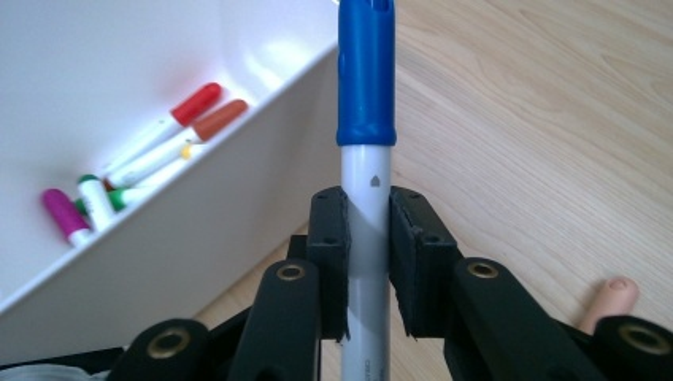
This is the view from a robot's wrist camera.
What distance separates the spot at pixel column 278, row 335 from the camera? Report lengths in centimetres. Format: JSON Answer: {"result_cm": 5.3}
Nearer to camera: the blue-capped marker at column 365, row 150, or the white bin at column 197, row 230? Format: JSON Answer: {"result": "blue-capped marker"}
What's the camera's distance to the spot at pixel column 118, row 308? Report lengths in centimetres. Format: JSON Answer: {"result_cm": 16.0}
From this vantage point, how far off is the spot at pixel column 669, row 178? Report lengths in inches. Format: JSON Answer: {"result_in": 9.0}
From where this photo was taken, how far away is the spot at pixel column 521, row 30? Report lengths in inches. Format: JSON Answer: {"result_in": 11.3}
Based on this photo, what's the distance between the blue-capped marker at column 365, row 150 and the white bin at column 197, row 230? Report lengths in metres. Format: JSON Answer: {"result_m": 0.099}
